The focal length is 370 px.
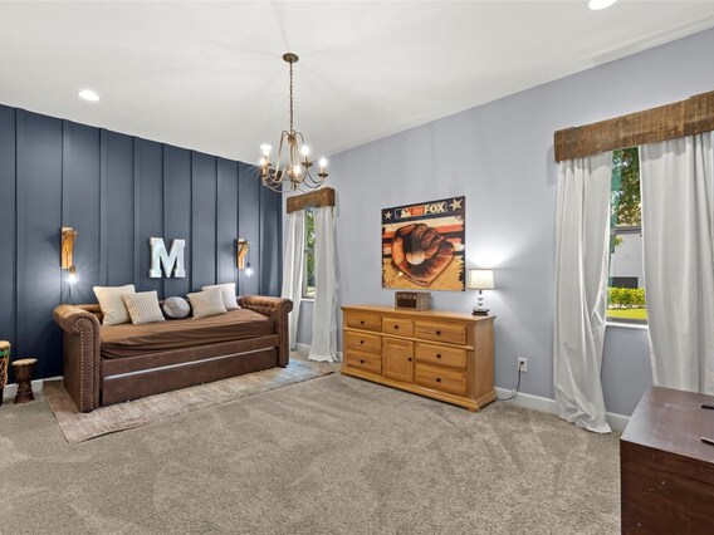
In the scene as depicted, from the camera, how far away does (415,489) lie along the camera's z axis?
6.87 ft

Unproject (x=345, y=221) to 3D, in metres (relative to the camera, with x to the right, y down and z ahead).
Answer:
(-0.17, -0.63, 5.12)

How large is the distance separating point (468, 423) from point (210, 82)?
12.1 feet

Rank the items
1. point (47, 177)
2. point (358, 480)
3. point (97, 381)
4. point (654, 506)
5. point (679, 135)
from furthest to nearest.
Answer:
point (47, 177) > point (97, 381) > point (679, 135) > point (358, 480) > point (654, 506)

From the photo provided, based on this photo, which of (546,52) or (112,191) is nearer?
(546,52)

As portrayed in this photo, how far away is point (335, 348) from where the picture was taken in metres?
5.09

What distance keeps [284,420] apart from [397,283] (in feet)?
6.80

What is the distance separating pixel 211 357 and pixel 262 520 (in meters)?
2.55

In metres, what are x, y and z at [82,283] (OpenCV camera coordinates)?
(-3.19, 0.18, 4.24)

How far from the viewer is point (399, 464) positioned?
7.76 ft

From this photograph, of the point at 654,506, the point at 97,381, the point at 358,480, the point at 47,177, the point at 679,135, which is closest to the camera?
the point at 654,506

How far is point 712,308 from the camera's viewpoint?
8.17ft

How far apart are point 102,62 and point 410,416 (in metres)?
3.88

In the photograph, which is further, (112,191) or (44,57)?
(112,191)

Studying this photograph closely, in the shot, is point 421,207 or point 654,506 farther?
point 421,207

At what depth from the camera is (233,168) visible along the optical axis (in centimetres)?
569

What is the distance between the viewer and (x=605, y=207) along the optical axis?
2971mm

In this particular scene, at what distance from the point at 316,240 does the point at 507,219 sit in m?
2.68

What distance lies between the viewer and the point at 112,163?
14.7 feet

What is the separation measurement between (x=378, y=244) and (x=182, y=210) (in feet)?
9.14

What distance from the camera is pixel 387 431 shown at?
284 cm

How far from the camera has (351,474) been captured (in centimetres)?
225

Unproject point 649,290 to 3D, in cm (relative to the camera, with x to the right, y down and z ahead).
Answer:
(216, 17, 278)
